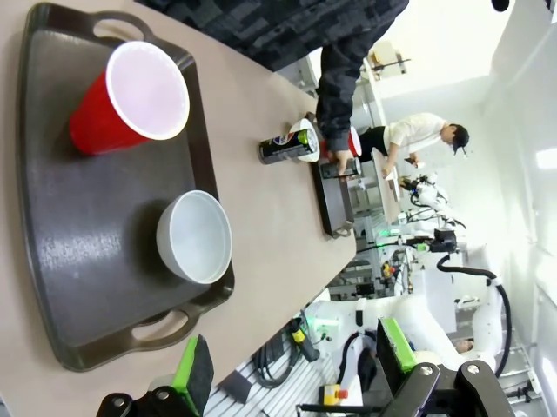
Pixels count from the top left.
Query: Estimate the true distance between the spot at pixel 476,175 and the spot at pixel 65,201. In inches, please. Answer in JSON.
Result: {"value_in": 211.2}
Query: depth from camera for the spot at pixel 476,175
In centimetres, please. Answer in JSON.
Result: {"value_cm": 430.1}
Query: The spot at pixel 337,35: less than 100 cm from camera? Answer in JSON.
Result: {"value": true}
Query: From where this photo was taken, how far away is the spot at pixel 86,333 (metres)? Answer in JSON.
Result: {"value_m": 0.279}
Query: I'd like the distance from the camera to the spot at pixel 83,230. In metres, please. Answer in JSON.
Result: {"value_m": 0.298}
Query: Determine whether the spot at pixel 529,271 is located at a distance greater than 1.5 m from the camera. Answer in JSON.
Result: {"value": true}
